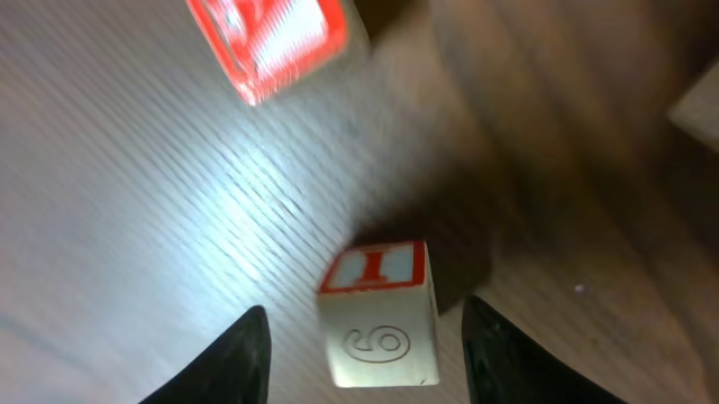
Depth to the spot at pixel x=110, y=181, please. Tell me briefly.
It's about 13.1 cm away.
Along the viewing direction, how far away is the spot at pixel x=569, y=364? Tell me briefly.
Somewhere near 12.0 cm.
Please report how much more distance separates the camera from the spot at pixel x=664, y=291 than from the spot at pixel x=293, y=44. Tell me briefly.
Around 3.1 cm, I think.
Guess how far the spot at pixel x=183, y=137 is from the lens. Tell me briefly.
Looks like 12.0 cm.
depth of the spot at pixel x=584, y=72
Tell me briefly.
Close to 9.4 cm.
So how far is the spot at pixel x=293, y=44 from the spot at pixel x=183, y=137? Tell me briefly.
Close to 6.4 cm.
